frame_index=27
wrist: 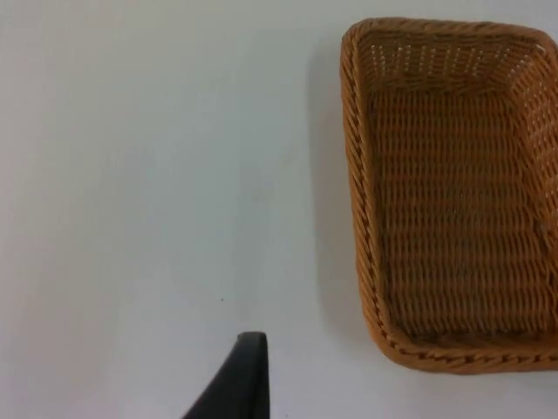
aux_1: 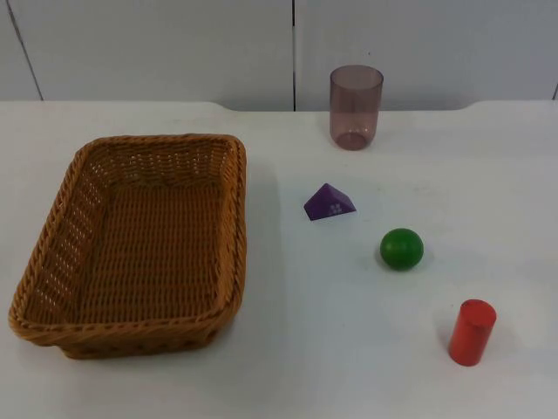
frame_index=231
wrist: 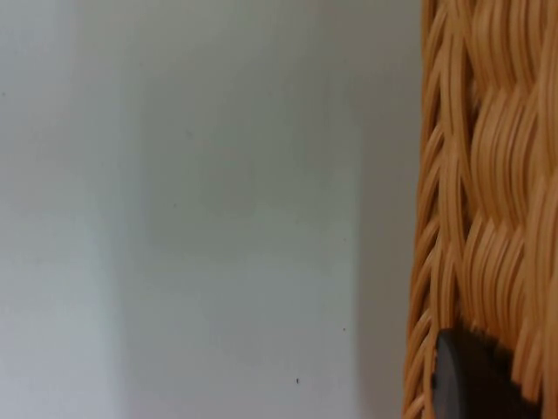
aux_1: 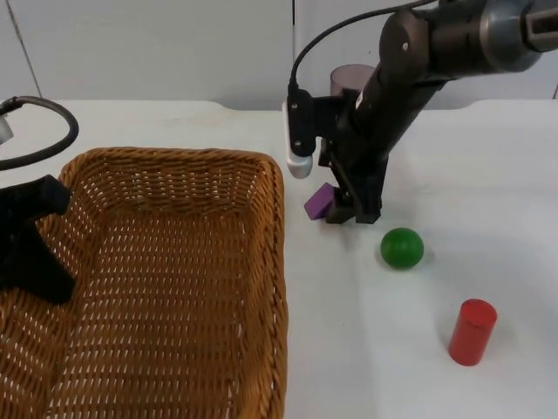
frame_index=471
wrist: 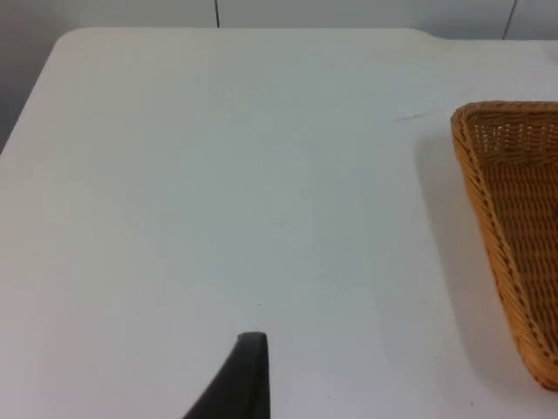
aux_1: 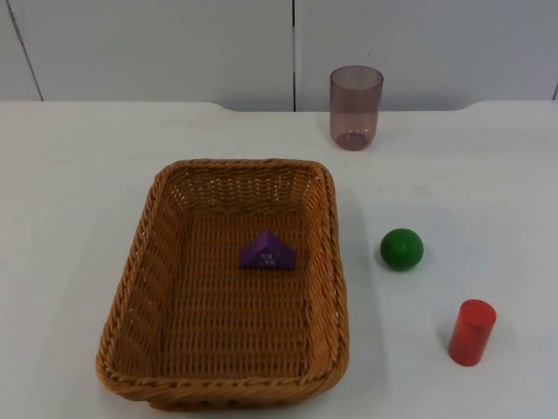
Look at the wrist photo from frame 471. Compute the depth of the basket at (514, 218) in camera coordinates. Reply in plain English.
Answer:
From where the picture was taken, the basket at (514, 218) is about 52.6 cm away.
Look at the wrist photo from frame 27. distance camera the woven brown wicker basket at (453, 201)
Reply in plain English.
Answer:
The camera is separated from the woven brown wicker basket at (453, 201) by 46.4 cm.
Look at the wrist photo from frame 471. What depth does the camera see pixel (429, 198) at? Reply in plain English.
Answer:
The photo places pixel (429, 198) at a depth of 55.1 cm.
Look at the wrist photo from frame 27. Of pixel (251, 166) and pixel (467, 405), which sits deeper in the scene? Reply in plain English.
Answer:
Between pixel (251, 166) and pixel (467, 405), the greater distance from the camera belongs to pixel (251, 166).
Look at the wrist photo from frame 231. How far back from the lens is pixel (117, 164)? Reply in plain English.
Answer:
The z-distance from the camera to pixel (117, 164) is 18.0 cm.
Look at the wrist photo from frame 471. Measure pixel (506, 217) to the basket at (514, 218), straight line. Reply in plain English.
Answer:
Going straight from pixel (506, 217) to the basket at (514, 218) covers 0.8 cm.
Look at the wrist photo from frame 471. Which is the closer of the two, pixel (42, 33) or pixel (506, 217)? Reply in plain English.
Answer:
Between pixel (42, 33) and pixel (506, 217), the one that comes first in depth is pixel (506, 217).
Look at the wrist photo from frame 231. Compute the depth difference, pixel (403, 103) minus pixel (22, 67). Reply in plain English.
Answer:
Measured from the camera, pixel (403, 103) sits behind pixel (22, 67) by 6.2 cm.
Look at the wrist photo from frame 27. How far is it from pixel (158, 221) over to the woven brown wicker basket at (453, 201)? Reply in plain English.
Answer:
distance from pixel (158, 221) to the woven brown wicker basket at (453, 201) is roughly 25.1 cm
